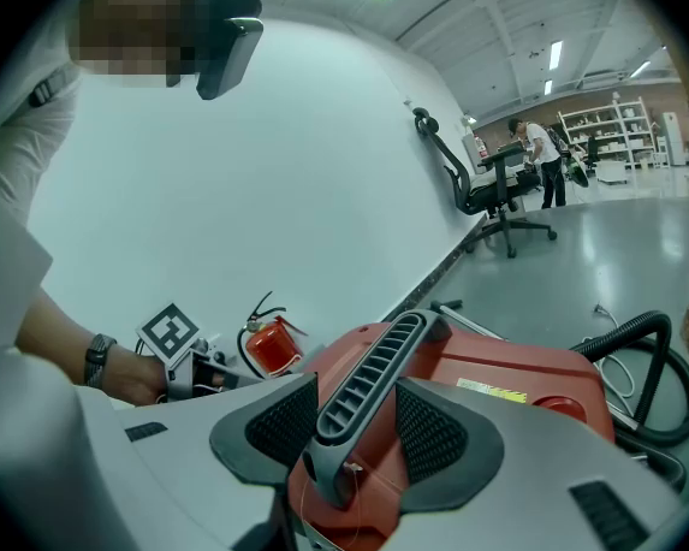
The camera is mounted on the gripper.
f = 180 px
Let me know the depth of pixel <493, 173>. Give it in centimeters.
85.7
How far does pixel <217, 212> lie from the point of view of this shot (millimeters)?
515
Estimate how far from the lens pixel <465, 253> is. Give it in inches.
50.8
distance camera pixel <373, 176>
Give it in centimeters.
86.1
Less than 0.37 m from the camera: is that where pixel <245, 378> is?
Yes.
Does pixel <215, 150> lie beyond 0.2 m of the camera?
Yes.
